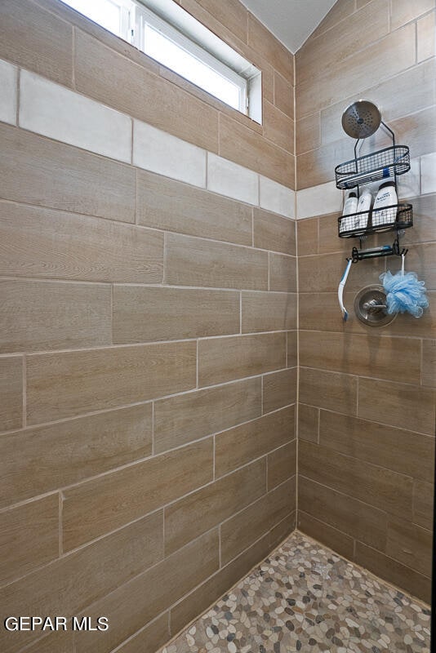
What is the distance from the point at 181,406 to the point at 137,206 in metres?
0.69

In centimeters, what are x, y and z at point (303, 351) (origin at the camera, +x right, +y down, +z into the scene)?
(43, 12, 167)

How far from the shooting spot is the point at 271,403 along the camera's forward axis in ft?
5.08

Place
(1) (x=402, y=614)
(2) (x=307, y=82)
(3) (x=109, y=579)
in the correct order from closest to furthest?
(3) (x=109, y=579) < (1) (x=402, y=614) < (2) (x=307, y=82)

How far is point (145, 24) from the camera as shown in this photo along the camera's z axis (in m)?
1.20

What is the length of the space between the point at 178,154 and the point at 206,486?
3.98 feet

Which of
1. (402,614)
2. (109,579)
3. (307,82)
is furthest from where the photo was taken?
(307,82)

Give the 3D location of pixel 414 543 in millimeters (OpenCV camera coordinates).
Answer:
(775, 855, 1316)

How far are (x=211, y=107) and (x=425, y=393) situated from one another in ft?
4.48

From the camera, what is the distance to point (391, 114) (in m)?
1.33

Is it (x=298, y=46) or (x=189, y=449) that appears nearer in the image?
(x=189, y=449)

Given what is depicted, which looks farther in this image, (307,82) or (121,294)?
(307,82)

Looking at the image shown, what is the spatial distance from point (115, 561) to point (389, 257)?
145 cm

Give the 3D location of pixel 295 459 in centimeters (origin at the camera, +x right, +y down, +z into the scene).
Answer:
(39, 68, 169)

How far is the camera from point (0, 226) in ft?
2.61

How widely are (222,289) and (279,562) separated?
1247 millimetres

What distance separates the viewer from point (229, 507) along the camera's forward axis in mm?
1360

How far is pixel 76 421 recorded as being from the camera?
3.05 feet

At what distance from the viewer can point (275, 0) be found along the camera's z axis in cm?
143

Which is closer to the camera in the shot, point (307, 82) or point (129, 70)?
point (129, 70)

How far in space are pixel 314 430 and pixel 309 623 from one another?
2.36 feet

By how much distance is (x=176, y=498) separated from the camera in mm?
1172

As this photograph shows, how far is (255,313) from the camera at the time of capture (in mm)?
1460
